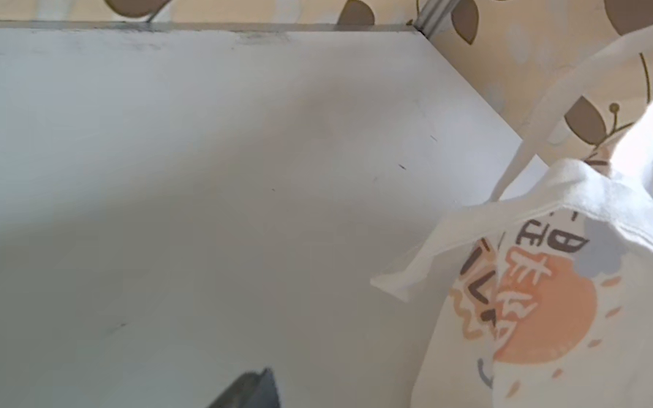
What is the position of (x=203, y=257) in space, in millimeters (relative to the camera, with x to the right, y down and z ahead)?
(-73, 29, 365)

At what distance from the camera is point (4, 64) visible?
39.3cm

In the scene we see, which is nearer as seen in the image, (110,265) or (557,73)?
(110,265)

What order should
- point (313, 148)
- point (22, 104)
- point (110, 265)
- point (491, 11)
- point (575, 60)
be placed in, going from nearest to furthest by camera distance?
point (110, 265) → point (22, 104) → point (313, 148) → point (575, 60) → point (491, 11)

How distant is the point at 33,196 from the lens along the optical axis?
34.4 cm

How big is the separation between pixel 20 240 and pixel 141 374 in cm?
9.5

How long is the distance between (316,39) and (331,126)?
0.505 ft

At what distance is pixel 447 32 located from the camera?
0.872 m

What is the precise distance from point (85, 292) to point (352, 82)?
360mm

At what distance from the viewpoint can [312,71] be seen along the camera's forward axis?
56.9cm

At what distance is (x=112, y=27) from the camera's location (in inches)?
19.19

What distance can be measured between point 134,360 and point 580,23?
73.1cm

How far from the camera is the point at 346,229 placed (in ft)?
1.433

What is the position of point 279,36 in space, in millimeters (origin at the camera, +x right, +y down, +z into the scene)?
(-50, -181, 581)

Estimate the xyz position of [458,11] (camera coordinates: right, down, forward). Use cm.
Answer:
(23.8, -33.1, 84.4)

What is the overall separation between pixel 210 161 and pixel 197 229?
6.3 centimetres

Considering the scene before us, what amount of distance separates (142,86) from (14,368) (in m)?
0.215

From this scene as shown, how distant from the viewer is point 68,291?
1.045 ft

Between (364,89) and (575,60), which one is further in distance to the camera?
(575,60)

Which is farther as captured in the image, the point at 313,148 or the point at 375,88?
the point at 375,88

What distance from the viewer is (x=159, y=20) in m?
0.524

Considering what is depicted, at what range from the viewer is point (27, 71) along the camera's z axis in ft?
1.305

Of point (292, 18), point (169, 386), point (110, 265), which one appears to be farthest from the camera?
point (292, 18)
